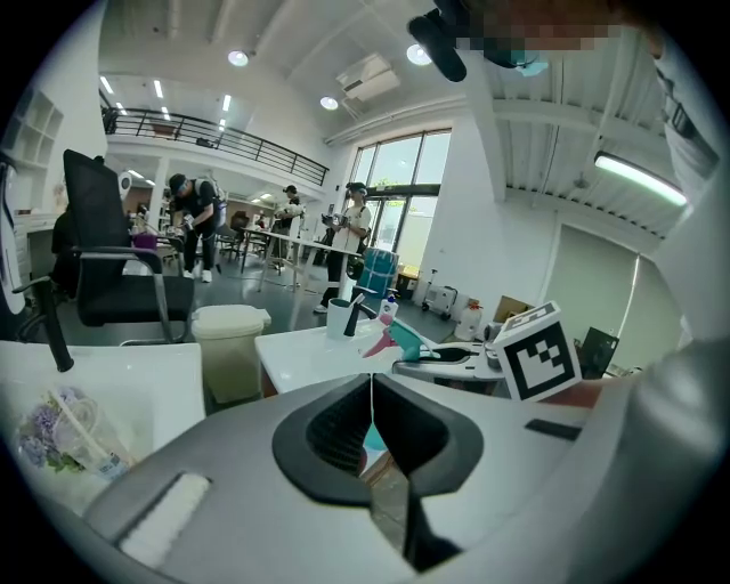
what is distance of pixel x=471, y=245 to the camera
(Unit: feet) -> 9.4
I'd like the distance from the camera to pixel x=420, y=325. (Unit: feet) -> 7.7
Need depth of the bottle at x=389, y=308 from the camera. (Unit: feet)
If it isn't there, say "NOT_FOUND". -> 2.4
